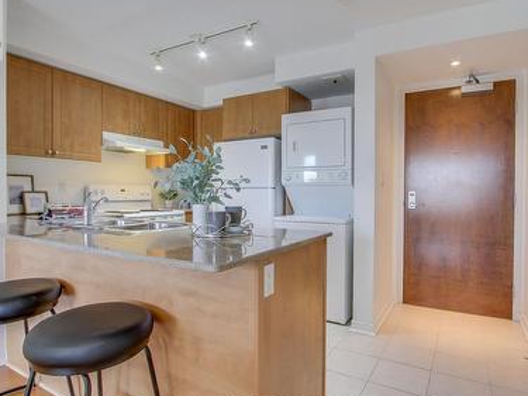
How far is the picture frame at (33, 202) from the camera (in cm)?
293.7
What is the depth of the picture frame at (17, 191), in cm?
284.2
